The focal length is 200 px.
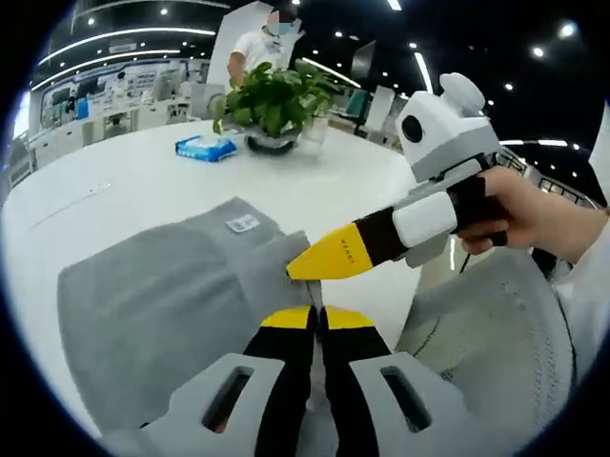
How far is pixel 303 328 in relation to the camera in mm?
83

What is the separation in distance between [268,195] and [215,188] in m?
0.109

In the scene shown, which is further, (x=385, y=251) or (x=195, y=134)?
(x=195, y=134)

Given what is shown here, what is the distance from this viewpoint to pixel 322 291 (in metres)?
0.237

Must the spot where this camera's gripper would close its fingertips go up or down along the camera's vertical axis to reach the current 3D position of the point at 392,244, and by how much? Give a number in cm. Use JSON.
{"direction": "up", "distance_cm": 3.9}

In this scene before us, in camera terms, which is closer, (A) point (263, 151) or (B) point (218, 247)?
(B) point (218, 247)

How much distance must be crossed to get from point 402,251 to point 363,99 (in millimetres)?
1954

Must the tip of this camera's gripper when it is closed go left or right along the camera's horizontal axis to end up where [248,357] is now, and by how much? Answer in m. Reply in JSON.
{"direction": "left", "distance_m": 0.021}

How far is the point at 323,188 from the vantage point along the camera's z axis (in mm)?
488

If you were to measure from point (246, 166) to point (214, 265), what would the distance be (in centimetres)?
33.6

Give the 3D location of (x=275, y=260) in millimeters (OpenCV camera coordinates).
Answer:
(-27, 28, 144)

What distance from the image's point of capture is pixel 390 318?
0.222 m

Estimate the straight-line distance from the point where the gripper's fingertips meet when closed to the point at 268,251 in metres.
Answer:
0.050

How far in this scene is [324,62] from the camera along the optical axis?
13.890ft

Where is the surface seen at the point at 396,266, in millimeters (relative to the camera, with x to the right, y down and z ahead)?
(139, 72, 311)

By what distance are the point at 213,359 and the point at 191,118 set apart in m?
2.077

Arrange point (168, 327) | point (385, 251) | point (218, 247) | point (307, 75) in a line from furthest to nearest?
point (307, 75)
point (218, 247)
point (168, 327)
point (385, 251)

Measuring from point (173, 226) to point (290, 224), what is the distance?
0.191 metres

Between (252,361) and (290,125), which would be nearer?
(252,361)

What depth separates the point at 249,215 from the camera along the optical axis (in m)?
0.321

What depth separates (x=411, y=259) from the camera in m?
0.117

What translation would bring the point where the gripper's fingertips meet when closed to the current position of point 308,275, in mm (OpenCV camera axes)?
(0, -21, -16)

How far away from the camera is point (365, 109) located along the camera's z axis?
5.578 feet

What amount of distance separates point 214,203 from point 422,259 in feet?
1.085

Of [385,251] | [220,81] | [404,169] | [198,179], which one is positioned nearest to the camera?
[385,251]

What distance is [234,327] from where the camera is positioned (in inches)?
6.66

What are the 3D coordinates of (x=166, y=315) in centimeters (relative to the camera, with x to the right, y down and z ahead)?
(-14.9, 9.5, 15.0)
